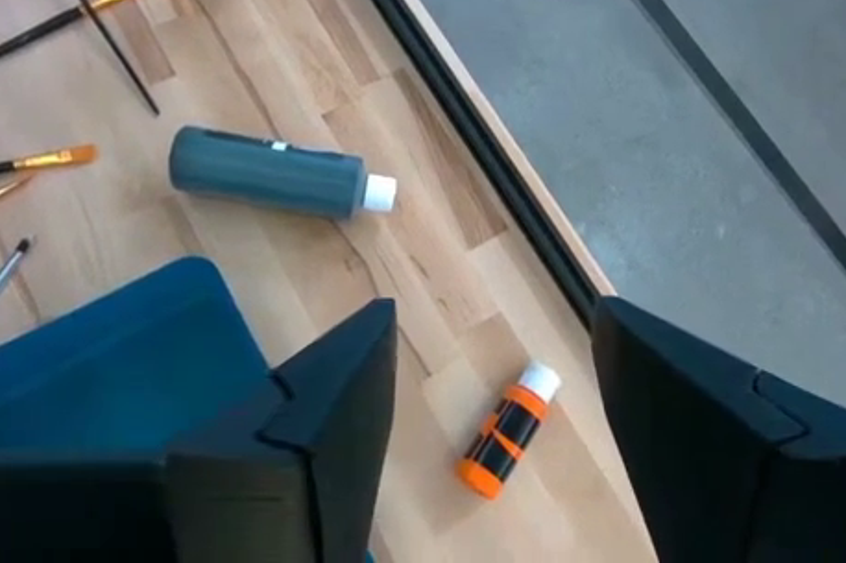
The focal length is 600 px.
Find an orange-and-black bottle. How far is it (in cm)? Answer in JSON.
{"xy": [503, 434], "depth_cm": 41.9}
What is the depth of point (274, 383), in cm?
7.2
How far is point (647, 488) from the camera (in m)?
0.087
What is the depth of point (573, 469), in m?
0.450
